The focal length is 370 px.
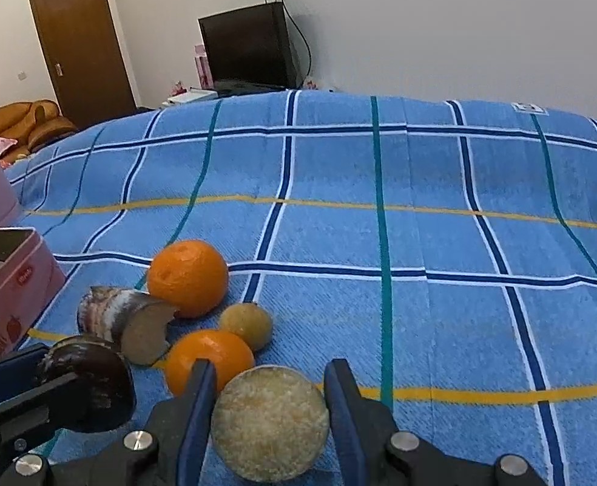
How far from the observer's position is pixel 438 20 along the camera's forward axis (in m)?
1.088

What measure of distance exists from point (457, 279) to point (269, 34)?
173.5 cm

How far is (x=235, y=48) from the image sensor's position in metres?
1.838

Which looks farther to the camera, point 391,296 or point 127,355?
point 391,296

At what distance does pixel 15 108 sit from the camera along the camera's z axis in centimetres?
282.9

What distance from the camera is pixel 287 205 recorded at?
28.7 cm

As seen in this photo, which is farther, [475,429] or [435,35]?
[435,35]

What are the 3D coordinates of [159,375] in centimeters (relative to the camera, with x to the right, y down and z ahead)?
(-7.0, 6.7, 17.0)

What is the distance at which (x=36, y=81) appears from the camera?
313.4 centimetres

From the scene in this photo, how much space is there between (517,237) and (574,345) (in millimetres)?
100

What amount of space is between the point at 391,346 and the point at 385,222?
0.111 metres

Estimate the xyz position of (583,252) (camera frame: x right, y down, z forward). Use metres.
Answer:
(0.206, 0.001, 0.210)

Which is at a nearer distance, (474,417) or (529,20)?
(474,417)

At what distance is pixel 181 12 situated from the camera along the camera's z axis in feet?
7.648

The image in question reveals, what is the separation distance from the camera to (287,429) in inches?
3.77

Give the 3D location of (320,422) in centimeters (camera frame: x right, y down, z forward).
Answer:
(0.7, 5.2, 10.1)

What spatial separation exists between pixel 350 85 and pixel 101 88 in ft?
11.497

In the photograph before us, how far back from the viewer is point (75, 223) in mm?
324

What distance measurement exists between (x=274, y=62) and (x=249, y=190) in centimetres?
160.7

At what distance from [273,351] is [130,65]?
4576 mm

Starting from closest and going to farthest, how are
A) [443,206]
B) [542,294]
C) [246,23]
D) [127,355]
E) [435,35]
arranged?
[127,355], [542,294], [443,206], [435,35], [246,23]

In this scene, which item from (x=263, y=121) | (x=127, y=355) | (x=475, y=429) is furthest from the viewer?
(x=263, y=121)

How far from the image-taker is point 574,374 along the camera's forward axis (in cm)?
13.6
